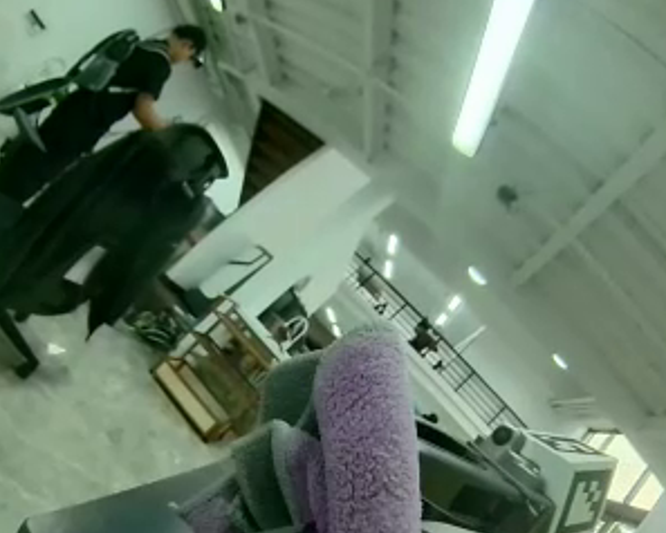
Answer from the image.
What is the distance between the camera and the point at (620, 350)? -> 2.36 meters.
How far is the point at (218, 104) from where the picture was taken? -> 5.08 meters.
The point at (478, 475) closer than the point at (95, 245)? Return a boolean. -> True
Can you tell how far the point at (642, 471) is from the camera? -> 3.78 meters.
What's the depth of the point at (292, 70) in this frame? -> 4.05 meters.
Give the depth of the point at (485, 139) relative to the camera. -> 2.51 meters.
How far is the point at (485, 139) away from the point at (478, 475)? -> 2.81 meters.
